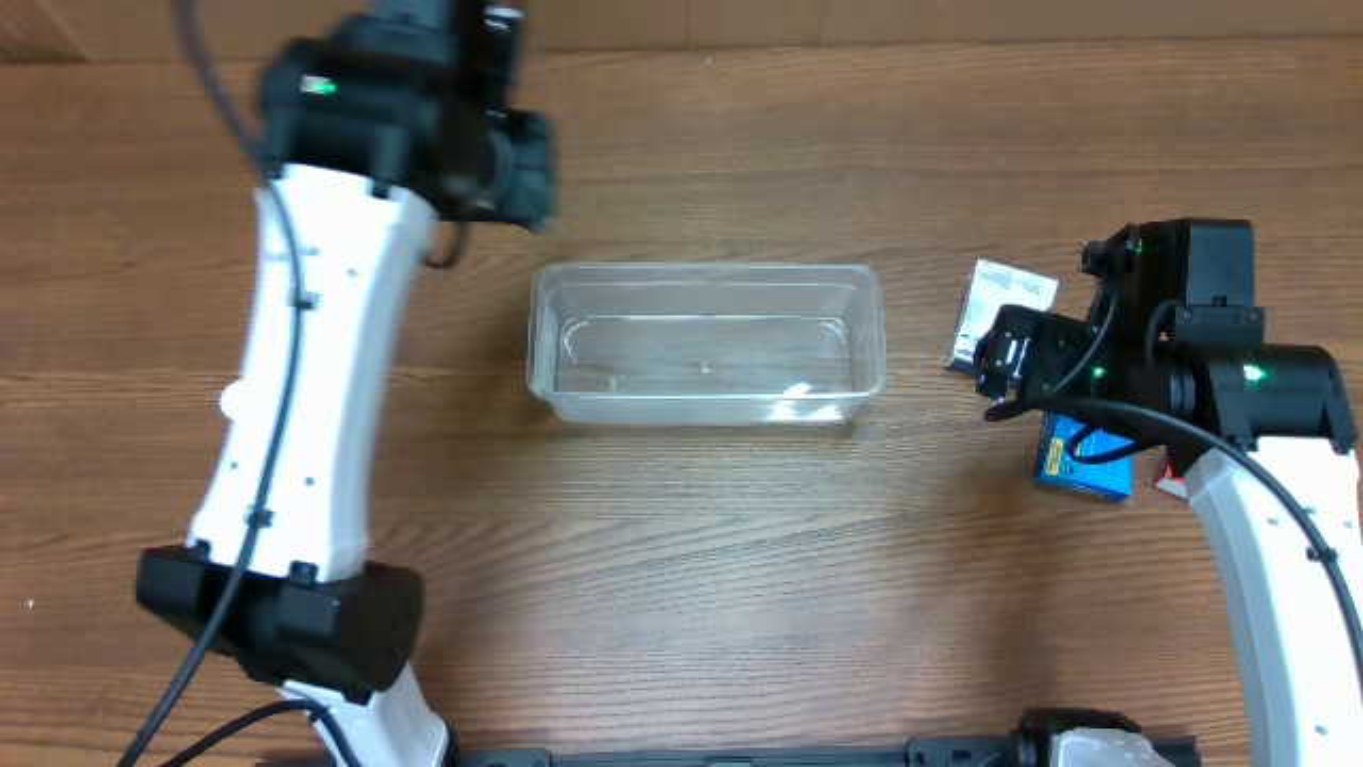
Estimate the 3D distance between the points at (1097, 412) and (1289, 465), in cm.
17.0
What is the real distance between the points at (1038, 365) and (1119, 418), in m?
0.07
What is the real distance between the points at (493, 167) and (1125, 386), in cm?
39.8
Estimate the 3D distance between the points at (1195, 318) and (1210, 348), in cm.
4.8
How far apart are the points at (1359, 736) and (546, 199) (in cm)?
49.4
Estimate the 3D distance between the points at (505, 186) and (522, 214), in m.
0.02
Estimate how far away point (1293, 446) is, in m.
0.47
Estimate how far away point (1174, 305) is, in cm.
53.7
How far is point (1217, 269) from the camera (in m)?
0.54
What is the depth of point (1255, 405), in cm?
47.4
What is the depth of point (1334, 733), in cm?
40.6
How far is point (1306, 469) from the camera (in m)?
0.46
